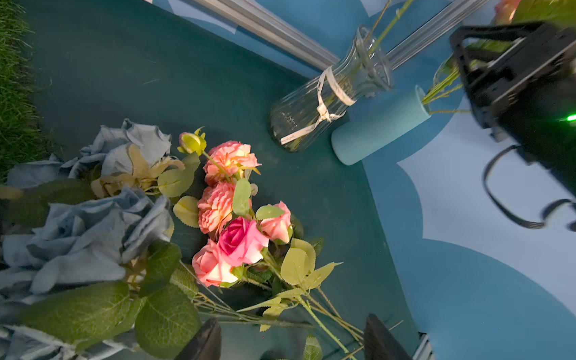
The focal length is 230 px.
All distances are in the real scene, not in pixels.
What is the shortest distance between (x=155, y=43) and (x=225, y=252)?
0.296 m

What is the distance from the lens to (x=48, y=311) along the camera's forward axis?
123 mm

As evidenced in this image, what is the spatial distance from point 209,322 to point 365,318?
489mm

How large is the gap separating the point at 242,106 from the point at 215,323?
376mm

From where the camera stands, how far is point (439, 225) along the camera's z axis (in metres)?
0.577

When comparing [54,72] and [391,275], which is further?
[391,275]

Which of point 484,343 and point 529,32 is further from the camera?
point 484,343

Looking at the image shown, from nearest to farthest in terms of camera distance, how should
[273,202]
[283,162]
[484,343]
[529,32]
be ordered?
[529,32] < [273,202] < [283,162] < [484,343]

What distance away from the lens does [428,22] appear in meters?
0.565

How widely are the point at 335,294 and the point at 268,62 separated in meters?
0.466

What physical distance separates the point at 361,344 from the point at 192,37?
0.601 metres

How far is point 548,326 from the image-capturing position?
1.474ft

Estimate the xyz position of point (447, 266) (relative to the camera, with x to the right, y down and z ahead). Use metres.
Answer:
(0.408, 0.209, 0.566)

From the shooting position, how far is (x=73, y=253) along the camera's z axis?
0.126 m

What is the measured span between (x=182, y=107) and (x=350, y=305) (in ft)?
1.471

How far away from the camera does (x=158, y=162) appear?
0.229m

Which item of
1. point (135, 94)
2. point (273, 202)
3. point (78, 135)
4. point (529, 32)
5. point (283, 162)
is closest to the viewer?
point (529, 32)

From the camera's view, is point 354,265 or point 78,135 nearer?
point 78,135

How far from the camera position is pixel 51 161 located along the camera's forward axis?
0.631ft

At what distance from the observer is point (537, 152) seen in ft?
0.595

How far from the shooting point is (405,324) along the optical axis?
1.873 ft

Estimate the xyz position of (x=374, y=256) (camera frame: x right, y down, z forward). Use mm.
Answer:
(217, 181, 560)

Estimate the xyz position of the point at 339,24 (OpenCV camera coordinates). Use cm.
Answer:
(11.1, -31.1, 49.8)
